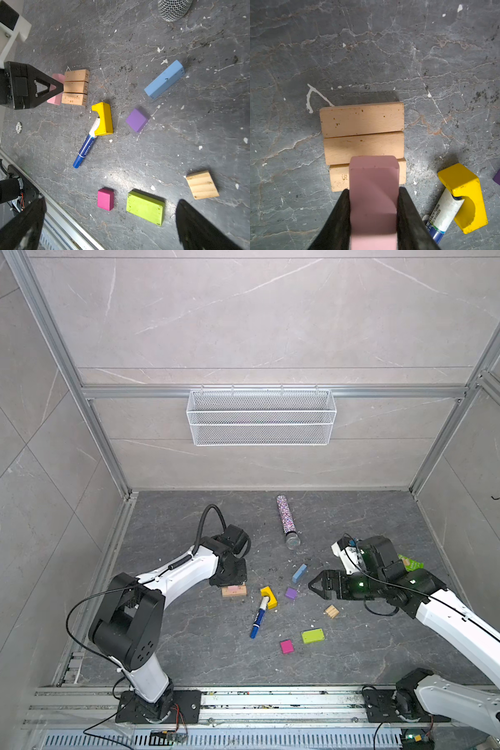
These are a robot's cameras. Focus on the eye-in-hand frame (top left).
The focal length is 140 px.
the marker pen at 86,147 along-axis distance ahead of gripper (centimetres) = 18.8
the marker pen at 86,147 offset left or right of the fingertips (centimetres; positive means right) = -4.9
